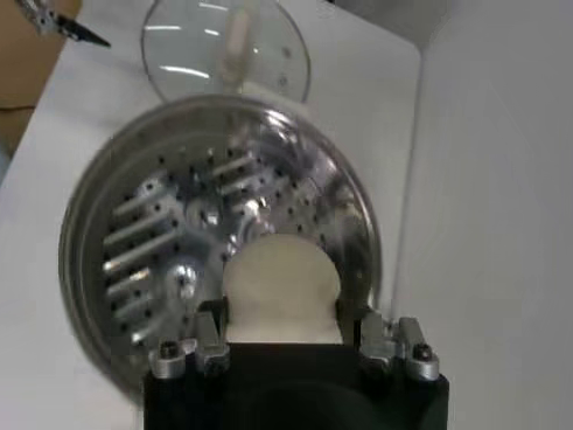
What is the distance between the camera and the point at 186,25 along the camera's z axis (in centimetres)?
60.8

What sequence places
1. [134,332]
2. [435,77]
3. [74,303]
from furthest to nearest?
[435,77] → [134,332] → [74,303]

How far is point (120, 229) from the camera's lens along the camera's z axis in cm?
37.1

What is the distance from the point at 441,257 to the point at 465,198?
9.2 centimetres

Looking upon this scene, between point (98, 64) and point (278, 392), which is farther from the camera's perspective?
point (98, 64)

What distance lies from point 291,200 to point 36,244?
1.088 feet

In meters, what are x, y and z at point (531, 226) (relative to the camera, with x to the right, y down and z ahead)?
(0.279, 0.013, 0.450)

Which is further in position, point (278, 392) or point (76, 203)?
point (76, 203)

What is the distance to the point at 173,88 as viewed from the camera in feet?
1.893

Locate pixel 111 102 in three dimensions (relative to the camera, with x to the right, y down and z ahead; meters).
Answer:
(-0.257, -0.165, 0.543)

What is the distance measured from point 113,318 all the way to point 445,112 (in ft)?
1.983

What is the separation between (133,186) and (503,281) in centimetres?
43.3

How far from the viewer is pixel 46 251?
472 mm

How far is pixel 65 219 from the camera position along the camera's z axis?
0.296 m

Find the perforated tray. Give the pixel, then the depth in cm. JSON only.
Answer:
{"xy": [167, 235], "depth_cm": 38.4}

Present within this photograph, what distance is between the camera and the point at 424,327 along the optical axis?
557 millimetres

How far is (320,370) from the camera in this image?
15.0cm

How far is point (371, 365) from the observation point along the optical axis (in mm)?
149
